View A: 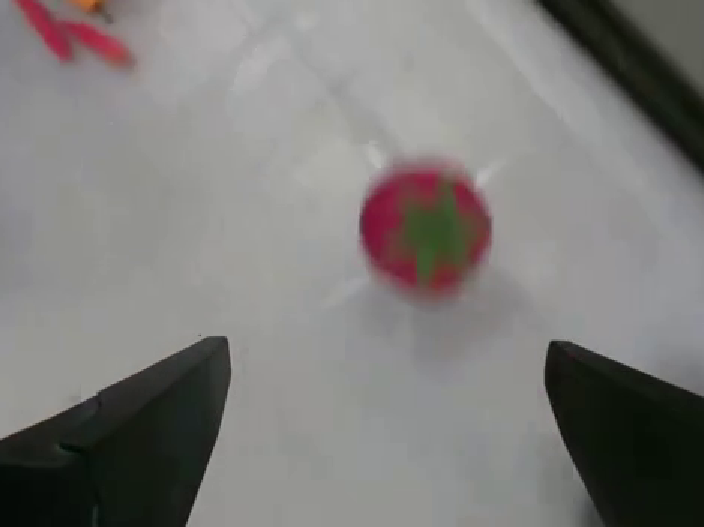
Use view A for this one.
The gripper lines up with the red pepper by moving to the left.
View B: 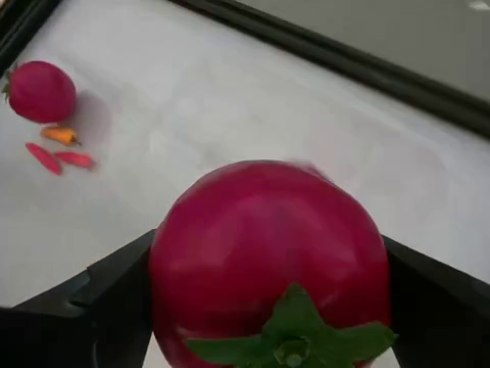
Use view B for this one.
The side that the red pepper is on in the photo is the left.
